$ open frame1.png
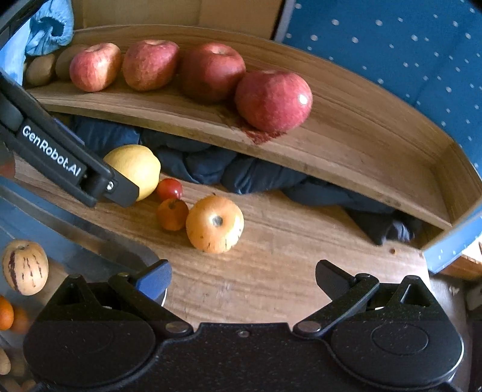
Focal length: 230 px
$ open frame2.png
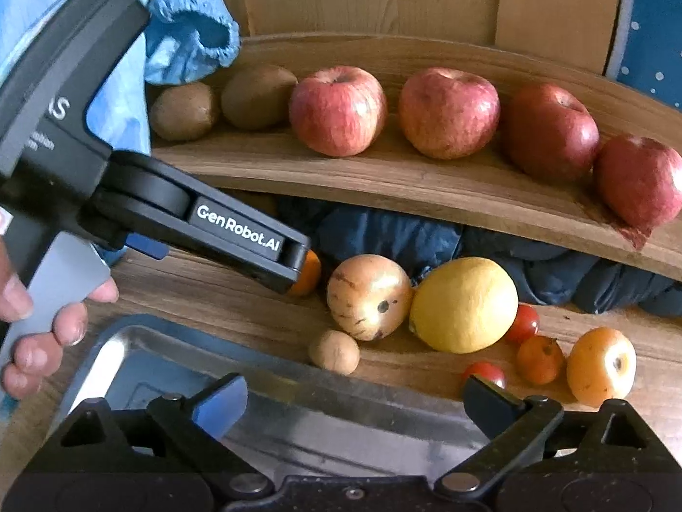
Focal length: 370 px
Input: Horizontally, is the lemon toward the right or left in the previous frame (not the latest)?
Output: left
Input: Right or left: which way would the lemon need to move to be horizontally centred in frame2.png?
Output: left
